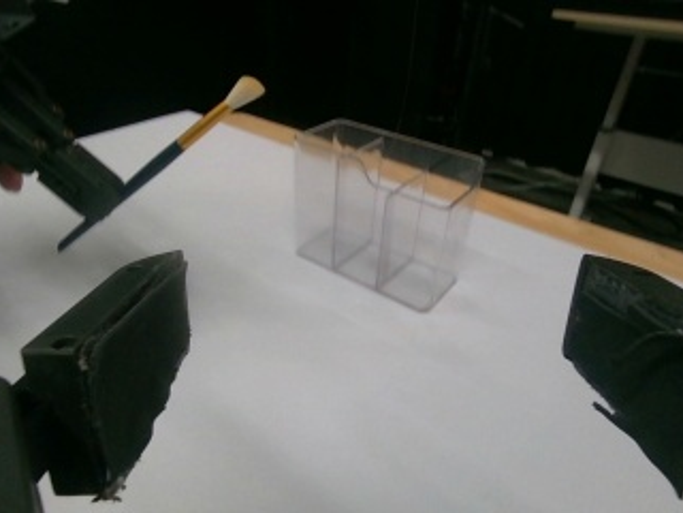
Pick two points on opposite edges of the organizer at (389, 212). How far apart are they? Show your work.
Physical size ~ 11.5 cm
Edges: (356, 280), (396, 134)
Size in the image = sqrt((396 - 356)**2 + (280 - 134)**2) = 151 px
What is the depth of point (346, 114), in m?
1.59
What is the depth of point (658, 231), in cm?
169.8
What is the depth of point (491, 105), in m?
2.14
